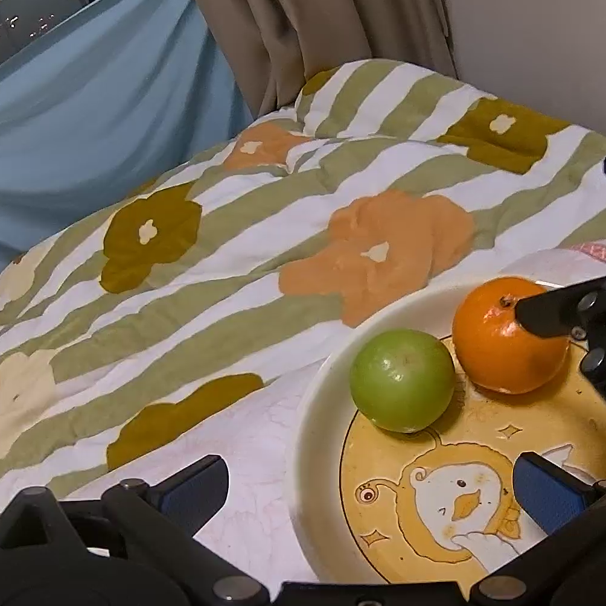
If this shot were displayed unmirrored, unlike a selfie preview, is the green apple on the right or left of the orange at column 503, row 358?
left
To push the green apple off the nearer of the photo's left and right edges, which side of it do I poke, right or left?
left
